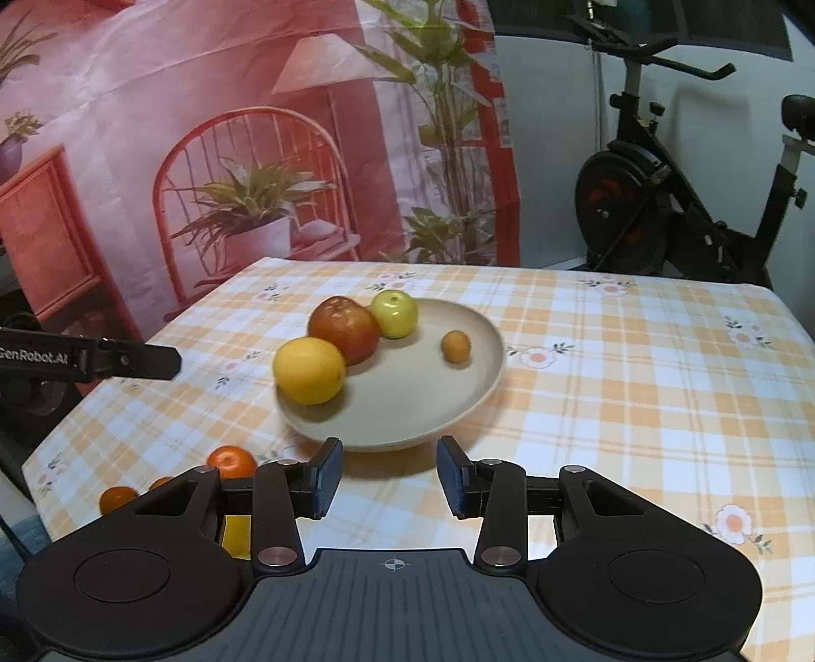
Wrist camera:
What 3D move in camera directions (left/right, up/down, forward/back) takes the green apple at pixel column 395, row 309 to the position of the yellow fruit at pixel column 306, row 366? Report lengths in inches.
left by 2.7, then down by 2.0, then back by 2.5

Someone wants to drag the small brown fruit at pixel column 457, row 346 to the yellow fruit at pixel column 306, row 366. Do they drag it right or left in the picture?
left

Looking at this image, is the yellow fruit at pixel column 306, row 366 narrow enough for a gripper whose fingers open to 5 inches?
Yes

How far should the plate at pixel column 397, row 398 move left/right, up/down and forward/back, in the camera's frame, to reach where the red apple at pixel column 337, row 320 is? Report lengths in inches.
left by 2.0, then up by 2.6, then forward by 0.8

